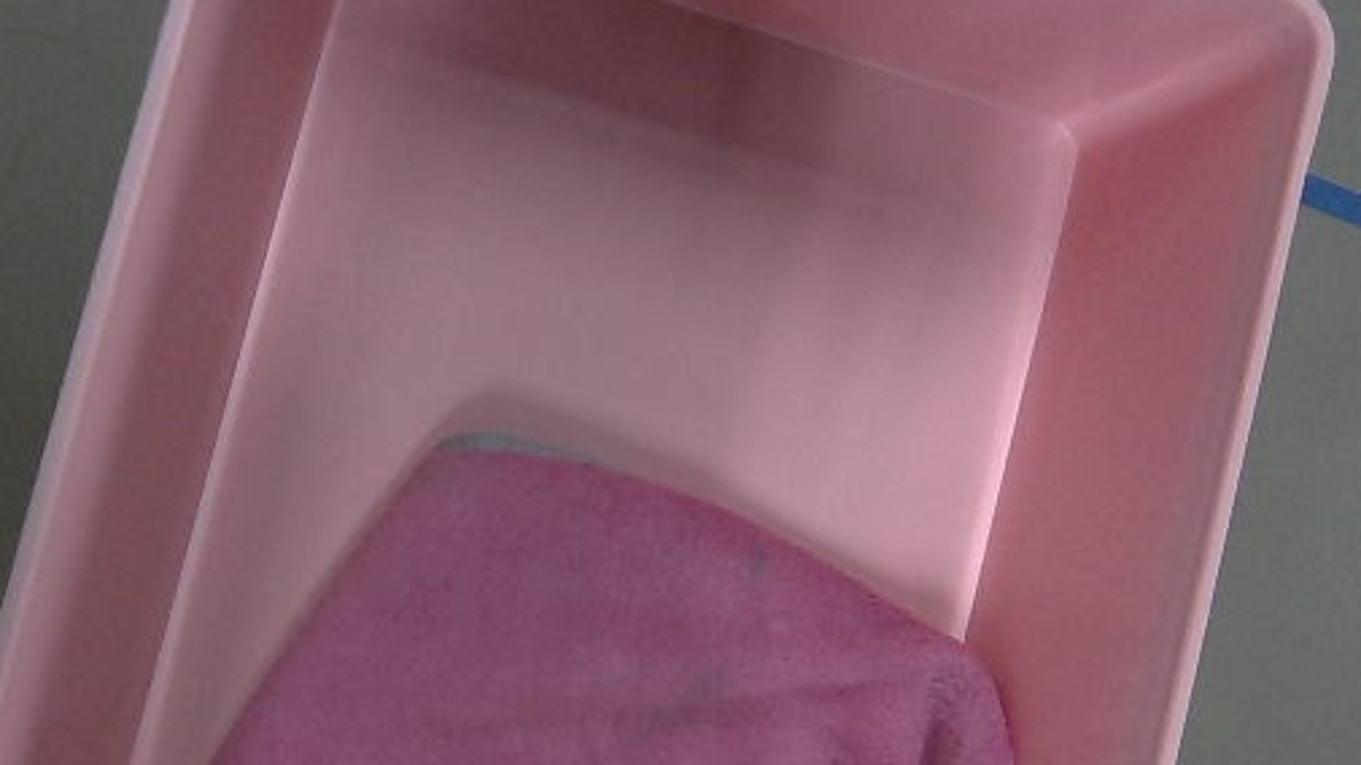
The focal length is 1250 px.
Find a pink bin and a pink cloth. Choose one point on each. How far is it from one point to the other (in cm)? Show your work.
Pink bin: pixel (1149, 448), depth ≈ 31.3 cm
Pink cloth: pixel (602, 704), depth ≈ 34.0 cm
Difference in the image plane ≈ 15.7 cm
Depth difference = 34.0 - 31.3 = 2.7 cm
Distance = √(difference in the image plane² + depth difference²) = √(15.7² + 2.7²) = 15.9 cm
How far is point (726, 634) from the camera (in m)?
0.343
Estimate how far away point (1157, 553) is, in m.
0.300
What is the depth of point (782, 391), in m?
0.367
